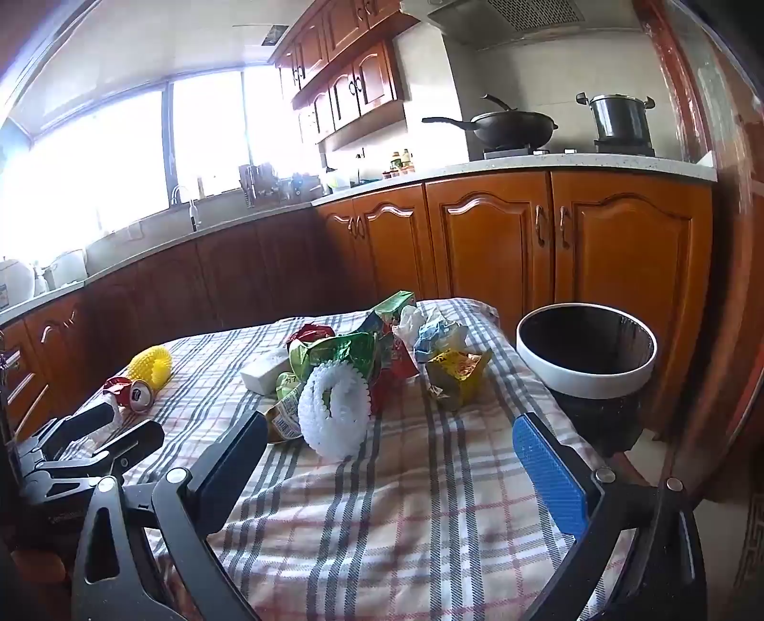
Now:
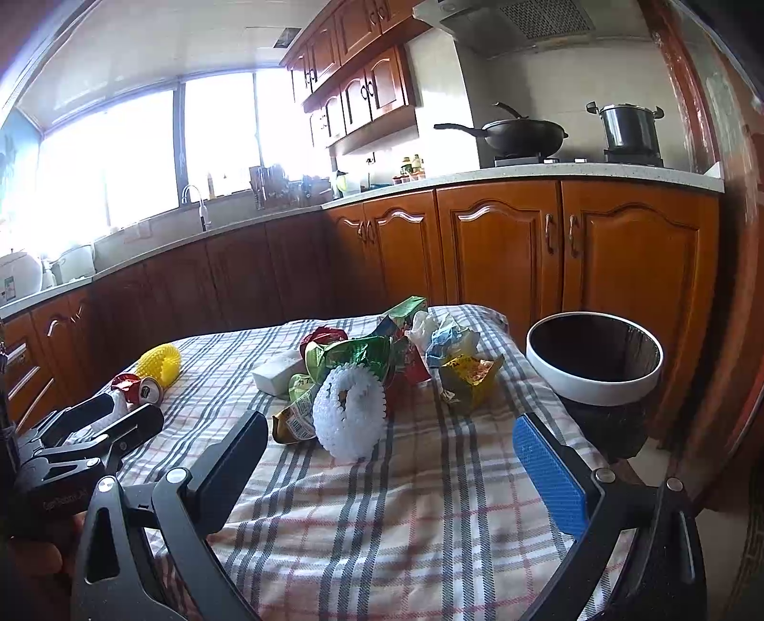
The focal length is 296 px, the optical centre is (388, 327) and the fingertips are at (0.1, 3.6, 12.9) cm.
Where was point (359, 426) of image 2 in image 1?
[344, 424]
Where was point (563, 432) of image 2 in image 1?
[553, 427]
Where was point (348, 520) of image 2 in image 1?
[334, 520]
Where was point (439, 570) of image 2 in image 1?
[426, 570]
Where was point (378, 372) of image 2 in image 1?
[362, 369]
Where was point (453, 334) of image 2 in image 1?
[440, 328]
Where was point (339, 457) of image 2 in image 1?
[326, 456]
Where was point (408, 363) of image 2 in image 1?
[394, 359]
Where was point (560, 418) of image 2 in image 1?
[551, 413]
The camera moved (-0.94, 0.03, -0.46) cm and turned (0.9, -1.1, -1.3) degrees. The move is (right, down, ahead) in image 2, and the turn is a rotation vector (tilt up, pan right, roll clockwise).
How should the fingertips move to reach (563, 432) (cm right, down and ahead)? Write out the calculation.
In image 1: (553, 427)
Lens distortion: too large to triangulate
Depth by eye ≈ 21.2 cm
Right of the camera ≈ 15.2 cm
Down from the camera ≈ 9.0 cm
From the fingertips = (right, down, depth) - fingertips = (15.2, 9.0, 21.2) - (0.1, 3.6, 12.9) = (15.1, 5.4, 8.3) cm
If I closed now, would that point be between the fingertips? no
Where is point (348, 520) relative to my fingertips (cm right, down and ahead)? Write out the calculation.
In image 1: (334, 520)
Lens distortion: too large to triangulate
Depth by eye ≈ 17.9 cm
Right of the camera ≈ -2.9 cm
Down from the camera ≈ 13.9 cm
From the fingertips = (right, down, depth) - fingertips = (-2.9, 13.9, 17.9) - (0.1, 3.6, 12.9) = (-3.0, 10.3, 5.0) cm
If I closed now, would that point be between the fingertips? no
